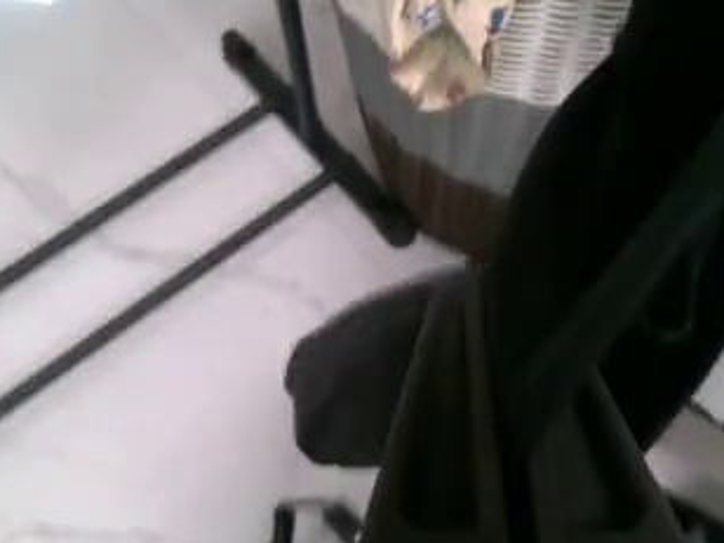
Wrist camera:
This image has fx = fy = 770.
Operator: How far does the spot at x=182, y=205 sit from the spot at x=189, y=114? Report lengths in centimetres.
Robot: 14.4 centimetres
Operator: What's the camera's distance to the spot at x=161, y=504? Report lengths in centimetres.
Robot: 87.0 centimetres
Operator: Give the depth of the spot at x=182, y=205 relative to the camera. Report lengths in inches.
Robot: 40.8 inches
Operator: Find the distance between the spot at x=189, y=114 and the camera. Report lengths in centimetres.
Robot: 109.4 centimetres
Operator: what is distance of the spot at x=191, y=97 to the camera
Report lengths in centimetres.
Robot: 110.5 centimetres
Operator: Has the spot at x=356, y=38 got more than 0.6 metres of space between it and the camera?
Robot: yes
